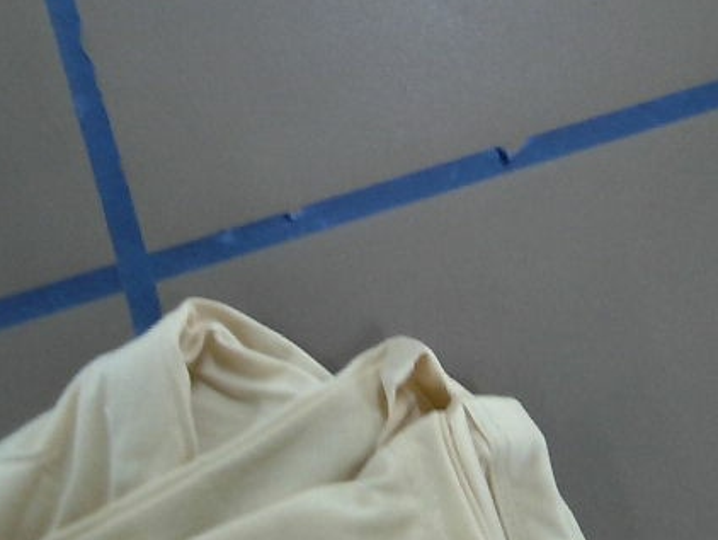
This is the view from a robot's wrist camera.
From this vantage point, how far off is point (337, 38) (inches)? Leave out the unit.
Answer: 10.7
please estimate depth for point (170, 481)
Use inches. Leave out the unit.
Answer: 9.3
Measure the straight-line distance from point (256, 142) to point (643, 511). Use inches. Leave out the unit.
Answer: 6.6
